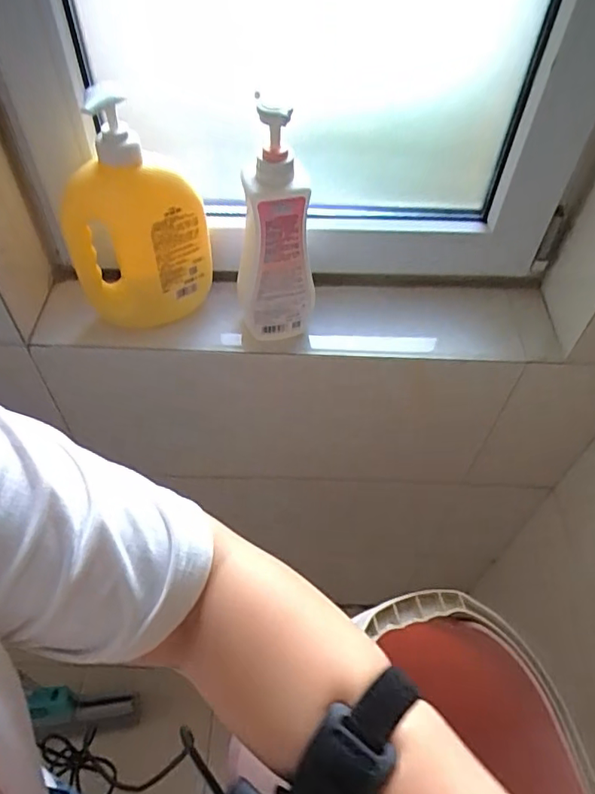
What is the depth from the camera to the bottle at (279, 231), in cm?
57.5
